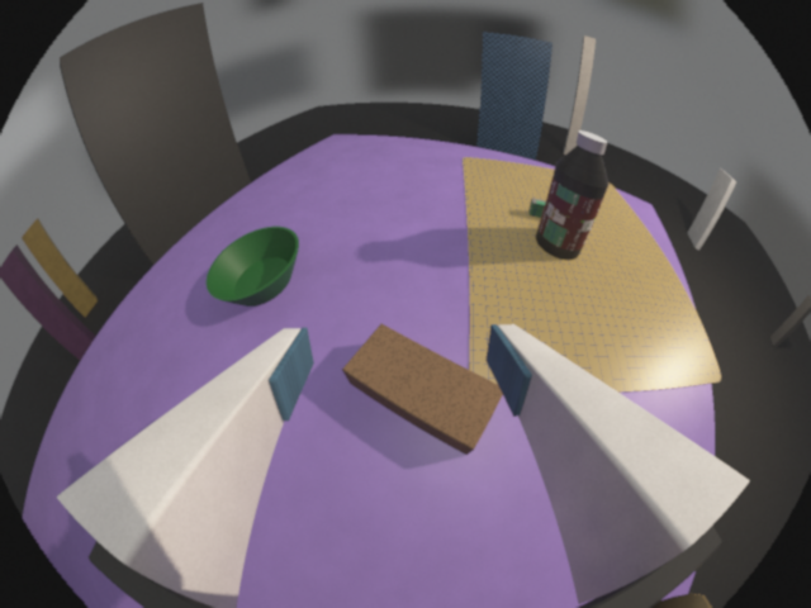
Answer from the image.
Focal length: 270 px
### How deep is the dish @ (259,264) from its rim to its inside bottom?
About 3 centimetres.

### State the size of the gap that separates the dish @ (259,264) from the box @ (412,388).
About 11 centimetres.

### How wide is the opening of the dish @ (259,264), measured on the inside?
About 10 centimetres.

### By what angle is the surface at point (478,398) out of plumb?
About 90 deg.

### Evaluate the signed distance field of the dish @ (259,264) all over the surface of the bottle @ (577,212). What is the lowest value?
About 26 centimetres.

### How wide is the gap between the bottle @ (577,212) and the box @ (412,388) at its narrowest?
About 19 centimetres.

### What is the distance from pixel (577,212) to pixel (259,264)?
About 35 centimetres.

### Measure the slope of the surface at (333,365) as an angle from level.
About 0 deg.

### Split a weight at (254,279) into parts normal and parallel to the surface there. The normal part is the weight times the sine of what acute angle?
About 90 deg.

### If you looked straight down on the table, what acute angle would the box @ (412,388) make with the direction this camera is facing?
About 53 deg.

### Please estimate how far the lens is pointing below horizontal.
About 51 deg.

